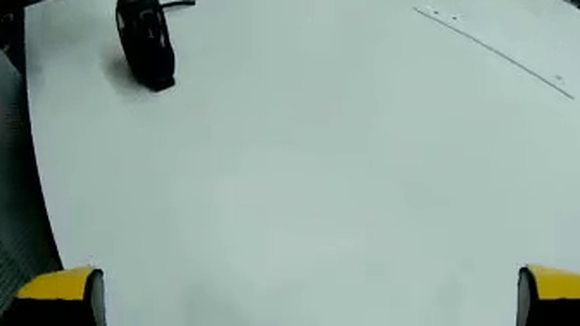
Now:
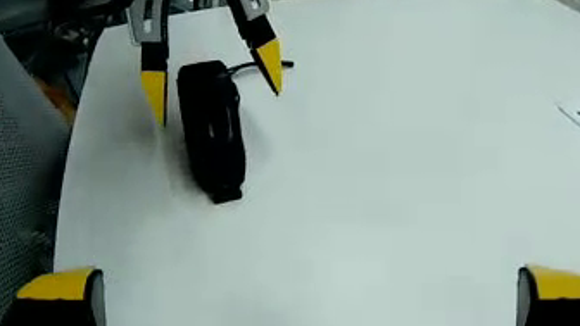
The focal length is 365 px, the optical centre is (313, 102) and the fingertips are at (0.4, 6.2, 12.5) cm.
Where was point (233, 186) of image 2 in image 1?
[168, 77]
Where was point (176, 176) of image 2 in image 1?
[121, 83]
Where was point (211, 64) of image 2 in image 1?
out of view
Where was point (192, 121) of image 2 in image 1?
[130, 36]
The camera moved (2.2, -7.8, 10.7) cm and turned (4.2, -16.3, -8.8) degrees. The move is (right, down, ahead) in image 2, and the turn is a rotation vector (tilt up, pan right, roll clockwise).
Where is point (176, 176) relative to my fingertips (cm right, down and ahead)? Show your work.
In image 1: (121, 83)
Lens distortion: too large to triangulate
Estimated depth ≈ 29.2 cm
Right of the camera ≈ -11.6 cm
Down from the camera ≈ 6.4 cm
Offset = (right, down, depth) - fingertips = (-11.6, 6.4, 29.2) - (0.4, 6.2, 12.5) = (-12.0, 0.2, 16.7) cm
Between the fingers? no
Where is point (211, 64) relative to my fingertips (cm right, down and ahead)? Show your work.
In image 1: out of view, so can't triangulate
Estimated depth ≈ 28.2 cm
Right of the camera ≈ -8.1 cm
Down from the camera ≈ -3.0 cm
Offset = (right, down, depth) - fingertips = (-8.1, -3.0, 28.2) - (0.4, 6.2, 12.5) = (-8.5, -9.2, 15.7) cm
Between the fingers? no
